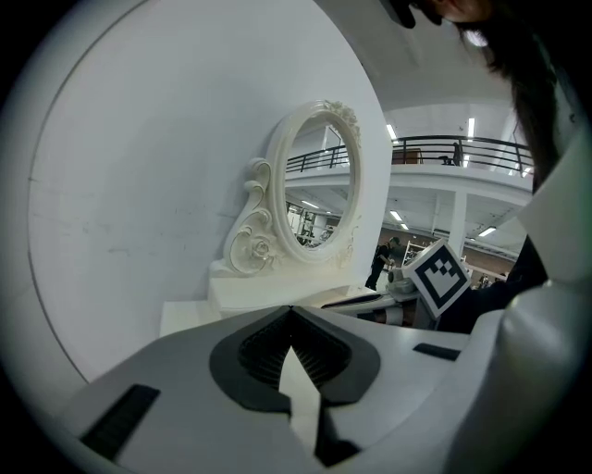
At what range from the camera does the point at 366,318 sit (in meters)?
0.138

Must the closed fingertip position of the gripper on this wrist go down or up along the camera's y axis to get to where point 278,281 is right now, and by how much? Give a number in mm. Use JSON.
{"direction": "down", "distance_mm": 86}

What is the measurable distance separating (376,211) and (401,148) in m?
3.286

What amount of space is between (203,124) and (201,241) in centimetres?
31.4

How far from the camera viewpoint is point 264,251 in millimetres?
380

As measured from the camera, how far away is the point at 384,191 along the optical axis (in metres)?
1.024

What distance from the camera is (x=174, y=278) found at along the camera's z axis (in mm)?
301

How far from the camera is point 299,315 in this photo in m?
0.087

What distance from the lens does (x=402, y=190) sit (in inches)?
105.35

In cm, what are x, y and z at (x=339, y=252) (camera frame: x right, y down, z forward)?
(22.8, 7.5, 67.9)

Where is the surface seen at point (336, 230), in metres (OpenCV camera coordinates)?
(0.213, -0.038, 0.693)

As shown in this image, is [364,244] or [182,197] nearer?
[182,197]

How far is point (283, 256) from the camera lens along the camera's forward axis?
45.6cm

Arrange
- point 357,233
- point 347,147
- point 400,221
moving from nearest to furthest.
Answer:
point 347,147 → point 357,233 → point 400,221

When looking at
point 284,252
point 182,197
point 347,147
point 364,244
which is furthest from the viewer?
point 364,244

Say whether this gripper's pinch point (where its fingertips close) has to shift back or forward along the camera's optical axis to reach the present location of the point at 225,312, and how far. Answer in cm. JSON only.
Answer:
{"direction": "forward", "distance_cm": 12.5}

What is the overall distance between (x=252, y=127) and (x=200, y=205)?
0.272 metres

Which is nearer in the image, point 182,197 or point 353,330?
point 353,330

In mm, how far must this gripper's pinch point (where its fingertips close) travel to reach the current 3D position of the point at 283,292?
274

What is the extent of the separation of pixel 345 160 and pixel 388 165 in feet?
2.450

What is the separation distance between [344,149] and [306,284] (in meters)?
0.669

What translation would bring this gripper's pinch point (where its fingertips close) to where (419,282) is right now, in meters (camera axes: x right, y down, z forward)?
(0.137, -0.001, 0.015)

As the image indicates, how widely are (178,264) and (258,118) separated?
1.584 ft

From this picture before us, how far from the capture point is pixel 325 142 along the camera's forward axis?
1.736ft

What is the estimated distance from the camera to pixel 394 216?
182.67 inches

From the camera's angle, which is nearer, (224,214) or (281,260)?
(224,214)

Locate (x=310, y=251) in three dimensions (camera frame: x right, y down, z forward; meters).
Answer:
(0.061, 0.054, 0.532)
